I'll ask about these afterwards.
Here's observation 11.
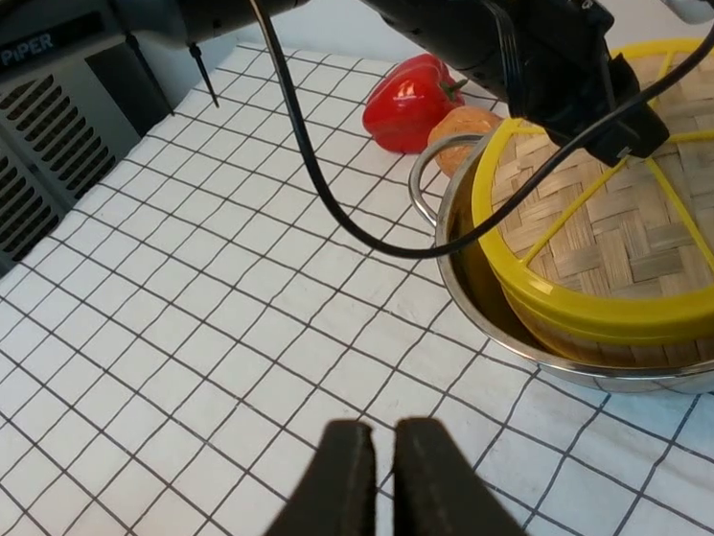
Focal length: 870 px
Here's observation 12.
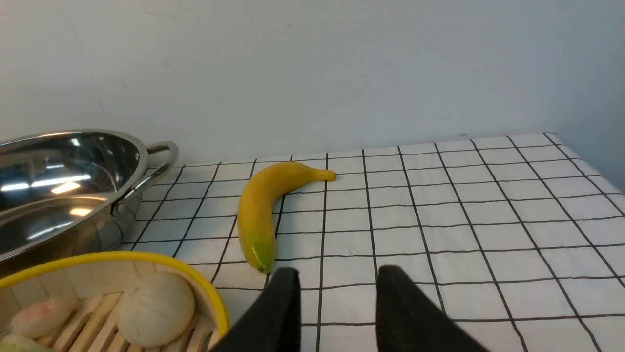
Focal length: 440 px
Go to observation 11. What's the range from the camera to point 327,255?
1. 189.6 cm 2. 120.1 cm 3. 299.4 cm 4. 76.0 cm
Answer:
4. 76.0 cm
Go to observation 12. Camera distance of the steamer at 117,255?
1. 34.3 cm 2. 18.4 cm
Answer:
1. 34.3 cm
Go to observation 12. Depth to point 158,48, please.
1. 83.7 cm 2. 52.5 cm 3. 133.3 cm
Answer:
2. 52.5 cm
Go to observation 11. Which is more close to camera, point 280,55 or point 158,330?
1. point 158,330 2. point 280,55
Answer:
2. point 280,55
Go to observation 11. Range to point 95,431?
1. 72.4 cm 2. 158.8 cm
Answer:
1. 72.4 cm
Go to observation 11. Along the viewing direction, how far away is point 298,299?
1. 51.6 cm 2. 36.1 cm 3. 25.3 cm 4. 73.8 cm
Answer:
4. 73.8 cm
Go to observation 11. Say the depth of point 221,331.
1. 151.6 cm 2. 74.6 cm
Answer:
2. 74.6 cm
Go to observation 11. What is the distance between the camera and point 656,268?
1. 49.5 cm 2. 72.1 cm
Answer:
1. 49.5 cm
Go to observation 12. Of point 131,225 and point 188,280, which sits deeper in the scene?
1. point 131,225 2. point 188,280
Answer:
1. point 131,225
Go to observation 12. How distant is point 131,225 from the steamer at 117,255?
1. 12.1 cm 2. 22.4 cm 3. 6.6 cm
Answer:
1. 12.1 cm
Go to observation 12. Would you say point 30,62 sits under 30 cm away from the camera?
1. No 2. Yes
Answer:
1. No
